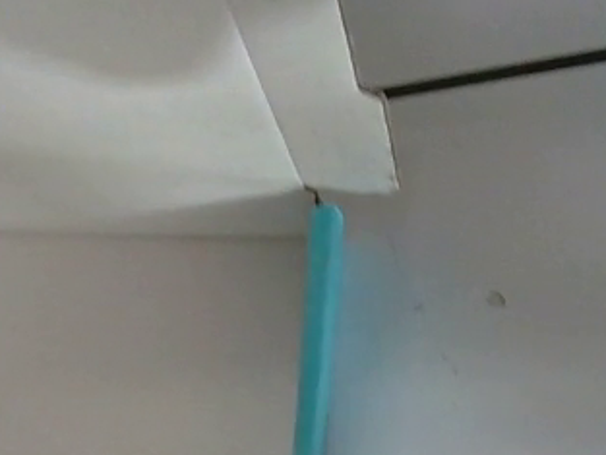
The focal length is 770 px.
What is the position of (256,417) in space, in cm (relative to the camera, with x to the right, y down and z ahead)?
(-1.2, 4.9, 19.3)

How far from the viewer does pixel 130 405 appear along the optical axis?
20.1 cm

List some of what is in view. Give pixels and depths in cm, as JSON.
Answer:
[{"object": "box", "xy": [20, 388], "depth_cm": 21.0}]

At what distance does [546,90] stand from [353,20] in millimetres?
56

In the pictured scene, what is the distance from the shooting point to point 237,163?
0.562 feet

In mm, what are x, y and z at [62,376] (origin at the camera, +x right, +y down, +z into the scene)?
(-68, 42, 208)

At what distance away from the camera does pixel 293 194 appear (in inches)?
7.18

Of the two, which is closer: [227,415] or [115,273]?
[227,415]

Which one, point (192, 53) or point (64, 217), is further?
point (64, 217)

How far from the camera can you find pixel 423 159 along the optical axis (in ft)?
0.68

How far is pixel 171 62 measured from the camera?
5.44 inches

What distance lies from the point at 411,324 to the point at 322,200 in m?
0.04

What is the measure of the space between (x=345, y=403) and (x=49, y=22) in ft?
0.37

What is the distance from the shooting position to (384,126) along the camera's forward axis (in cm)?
14.2

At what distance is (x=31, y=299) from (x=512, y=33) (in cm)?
15.1

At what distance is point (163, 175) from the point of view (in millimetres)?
181

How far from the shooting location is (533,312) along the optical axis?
0.19m
